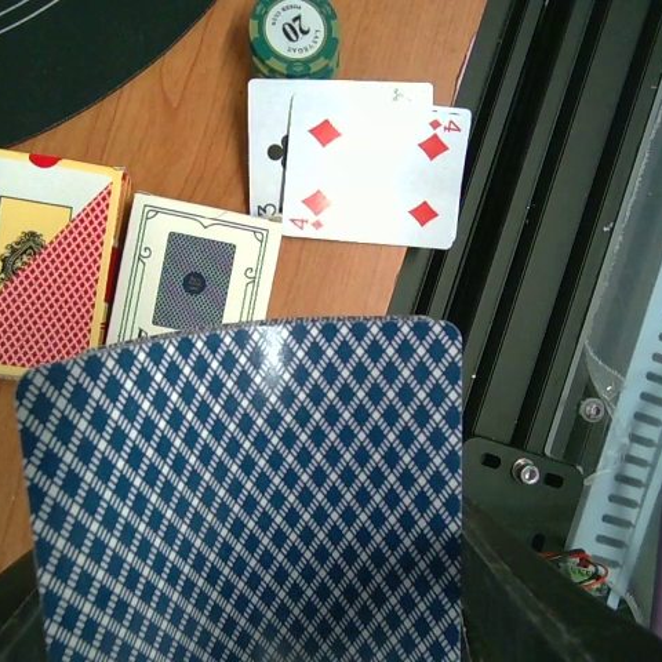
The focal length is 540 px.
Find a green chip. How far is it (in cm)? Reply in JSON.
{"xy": [294, 35], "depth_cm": 23.1}
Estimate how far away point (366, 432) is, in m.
0.07
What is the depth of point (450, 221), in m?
0.26
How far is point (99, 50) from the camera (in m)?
0.24
